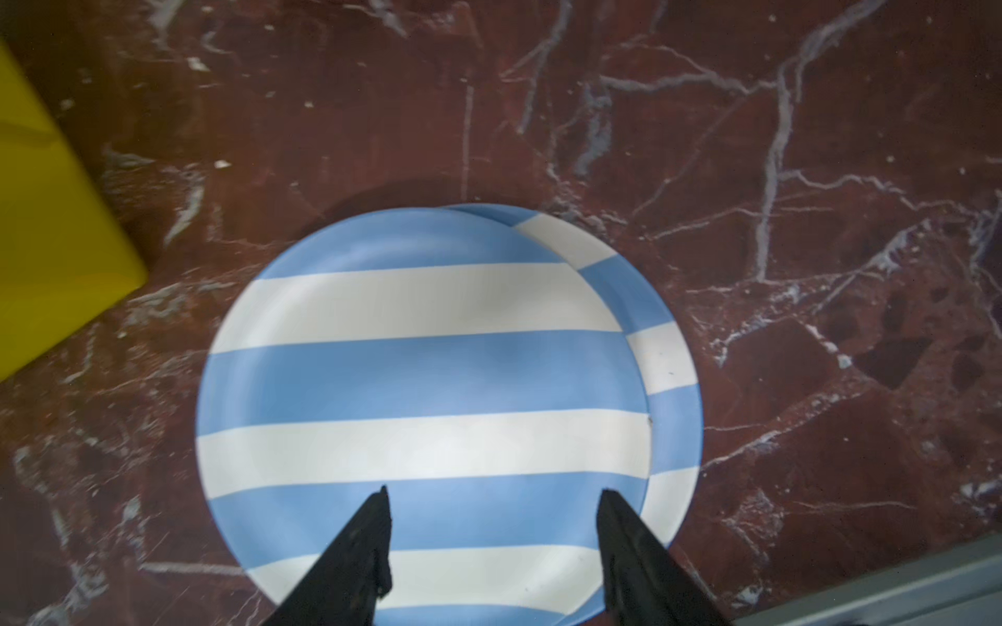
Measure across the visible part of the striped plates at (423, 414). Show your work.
Actual span ≈ 22.5 cm
Opposite edges: (197, 414), (702, 414)
Span in the image = 702 - 197 = 505 px
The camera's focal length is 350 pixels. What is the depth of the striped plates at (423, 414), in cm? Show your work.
Depth = focal length × actual span / span in the image = 350 × 22.5 / 505 = 15.6 cm
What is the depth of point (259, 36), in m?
0.15
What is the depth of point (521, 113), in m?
0.15
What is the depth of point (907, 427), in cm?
16.6
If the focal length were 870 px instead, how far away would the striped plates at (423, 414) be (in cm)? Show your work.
Depth = focal length × actual span / span in the image = 870 × 22.5 / 505 = 38.8 cm
